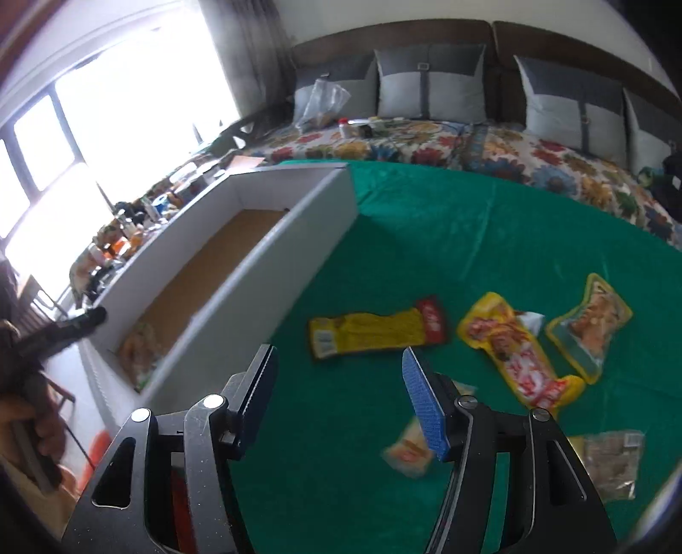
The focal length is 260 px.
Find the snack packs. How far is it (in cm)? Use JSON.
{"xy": [376, 332], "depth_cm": 28.2}
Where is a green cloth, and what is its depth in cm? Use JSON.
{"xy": [489, 239], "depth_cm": 35.1}
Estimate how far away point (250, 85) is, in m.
1.346
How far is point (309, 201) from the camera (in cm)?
33.4
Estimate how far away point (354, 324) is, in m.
0.295
